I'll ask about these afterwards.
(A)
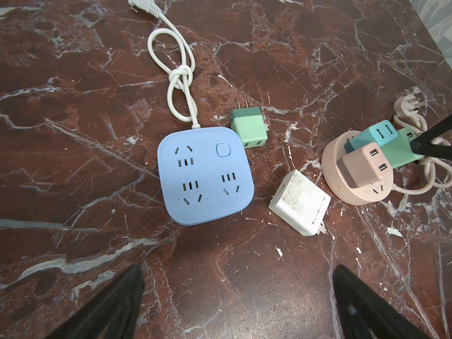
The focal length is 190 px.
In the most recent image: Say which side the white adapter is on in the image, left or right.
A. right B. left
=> A.
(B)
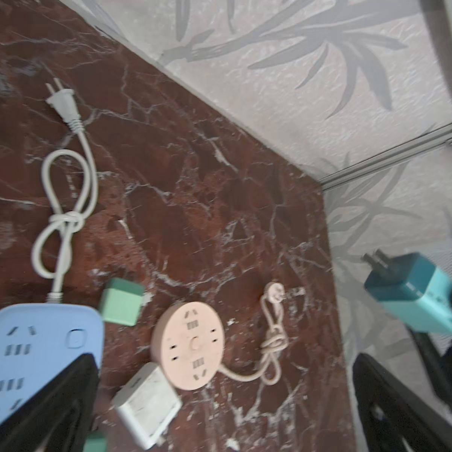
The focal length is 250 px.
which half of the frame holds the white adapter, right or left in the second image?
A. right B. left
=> B.
